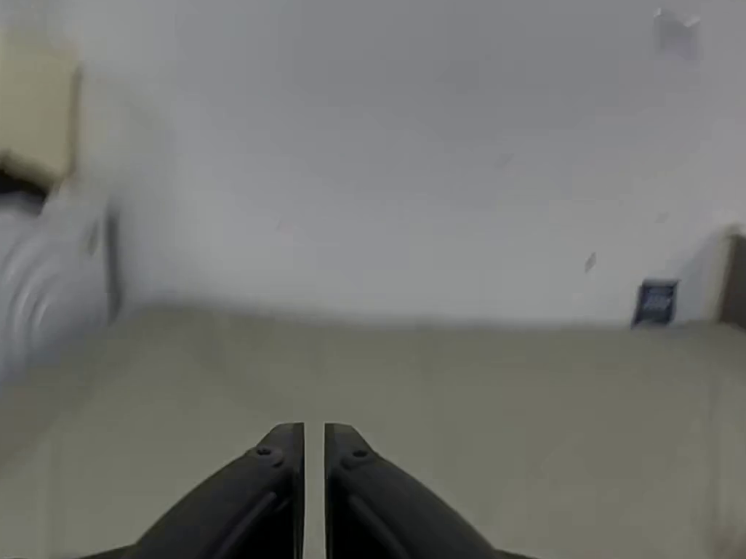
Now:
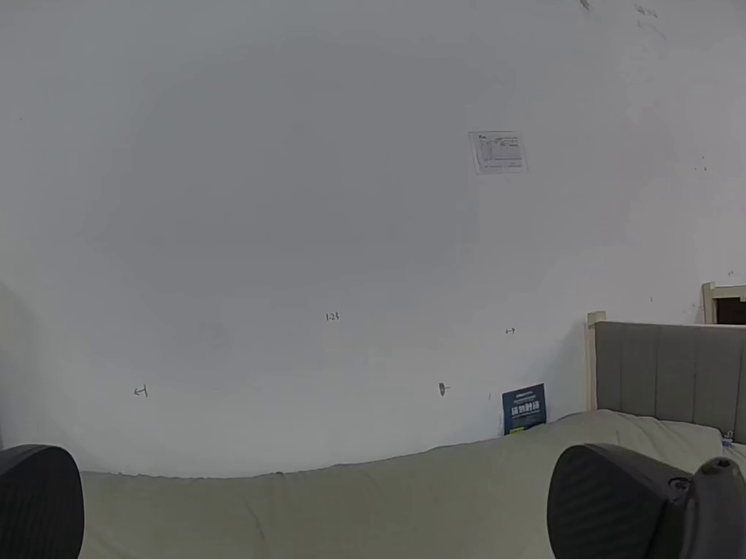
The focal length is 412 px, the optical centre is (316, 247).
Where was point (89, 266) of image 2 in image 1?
[241, 85]
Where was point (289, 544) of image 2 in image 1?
[455, 388]
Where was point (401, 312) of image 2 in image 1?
[566, 173]
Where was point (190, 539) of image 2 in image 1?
[347, 374]
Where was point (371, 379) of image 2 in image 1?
[527, 237]
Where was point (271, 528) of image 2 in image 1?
[431, 370]
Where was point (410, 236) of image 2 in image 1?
[584, 98]
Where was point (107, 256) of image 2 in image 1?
[263, 76]
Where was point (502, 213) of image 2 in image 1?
[670, 99]
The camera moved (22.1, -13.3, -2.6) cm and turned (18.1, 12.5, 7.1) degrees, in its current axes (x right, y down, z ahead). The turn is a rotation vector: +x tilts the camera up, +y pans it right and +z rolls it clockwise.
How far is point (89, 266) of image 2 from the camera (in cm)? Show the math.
Match in image 1: (241, 85)
Lens distortion: too large to triangulate
Estimated depth ~ 126.6 cm
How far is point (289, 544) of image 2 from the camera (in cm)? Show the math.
Match in image 1: (455, 388)
Lens distortion: too large to triangulate
Estimated depth ~ 72.5 cm
